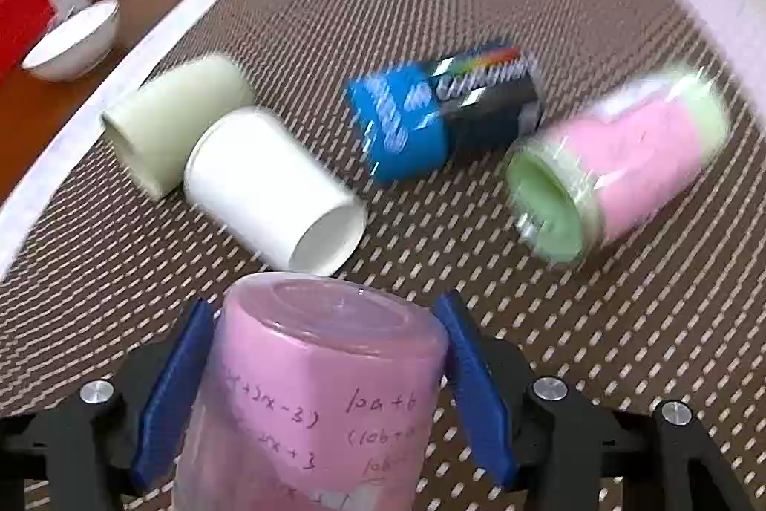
Query: A laser rangefinder at the camera fires one pulse that strikes both the white paper cup at pixel (248, 171) and the translucent pink cup at pixel (302, 460). Does the reflection off the white paper cup at pixel (248, 171) come back earlier?
Result: No
Query: If the white paper cup at pixel (248, 171) and the translucent pink cup at pixel (302, 460) swapped places, would the white paper cup at pixel (248, 171) end up farther from the camera than it is now?
Result: No
